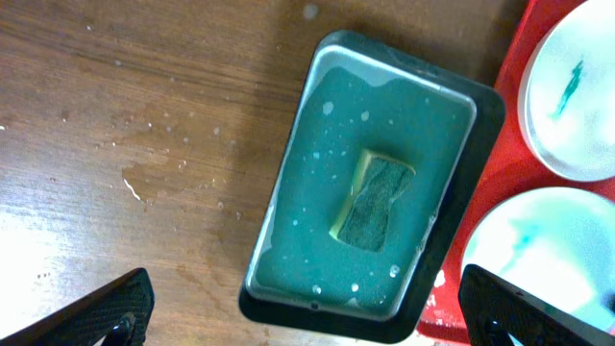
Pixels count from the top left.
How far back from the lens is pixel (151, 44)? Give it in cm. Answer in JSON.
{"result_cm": 26.5}
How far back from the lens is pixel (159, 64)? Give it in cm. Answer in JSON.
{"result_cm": 27.0}
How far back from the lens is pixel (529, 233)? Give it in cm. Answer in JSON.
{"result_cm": 36.1}
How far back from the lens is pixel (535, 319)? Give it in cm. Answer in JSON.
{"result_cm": 6.7}
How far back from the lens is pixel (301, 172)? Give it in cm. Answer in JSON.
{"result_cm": 30.3}
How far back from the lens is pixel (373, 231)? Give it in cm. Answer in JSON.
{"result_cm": 31.9}
